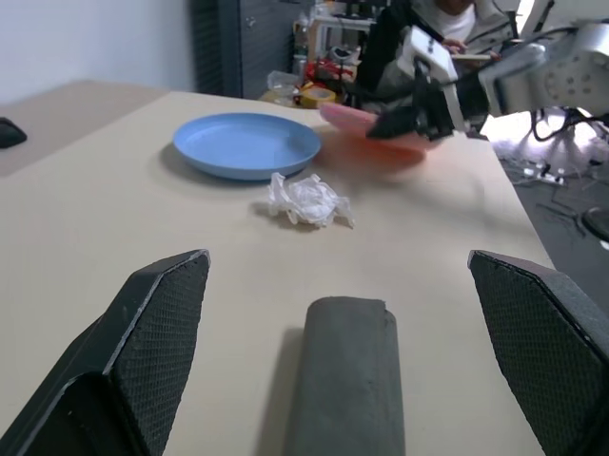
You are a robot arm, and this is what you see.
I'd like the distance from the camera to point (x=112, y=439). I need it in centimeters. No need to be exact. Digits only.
6

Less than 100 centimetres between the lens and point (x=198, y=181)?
Yep.

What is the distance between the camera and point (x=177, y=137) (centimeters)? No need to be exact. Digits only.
49

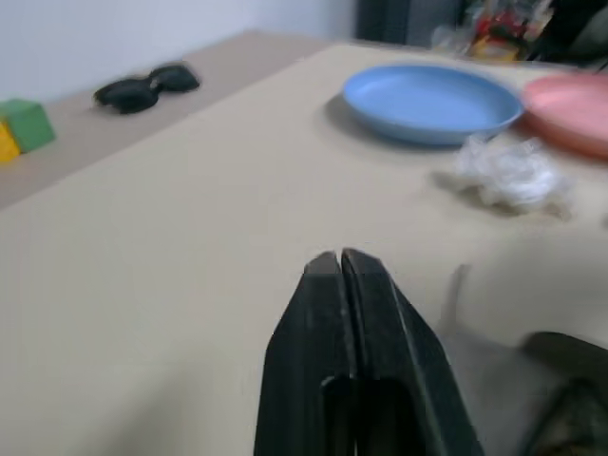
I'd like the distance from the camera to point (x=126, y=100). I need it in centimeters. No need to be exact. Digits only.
46

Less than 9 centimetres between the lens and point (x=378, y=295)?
Yep.

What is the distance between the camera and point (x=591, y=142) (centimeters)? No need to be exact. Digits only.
35

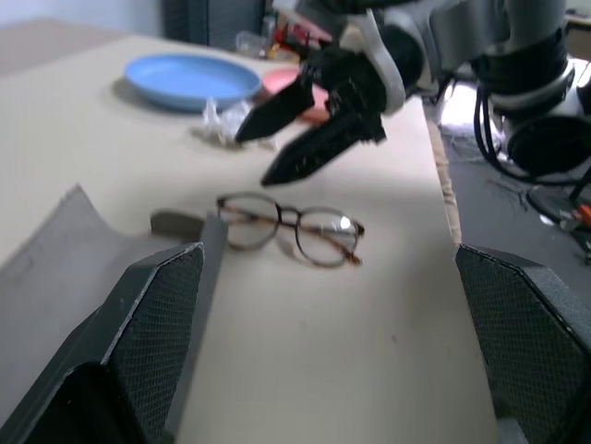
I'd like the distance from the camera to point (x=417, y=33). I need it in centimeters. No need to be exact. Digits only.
24

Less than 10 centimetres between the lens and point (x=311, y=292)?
Nope.

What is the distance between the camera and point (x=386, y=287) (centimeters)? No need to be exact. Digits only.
28

